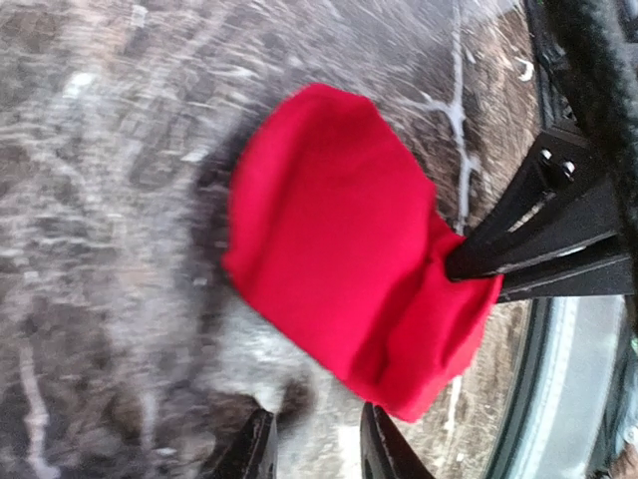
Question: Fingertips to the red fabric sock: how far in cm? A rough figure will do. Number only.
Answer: 5

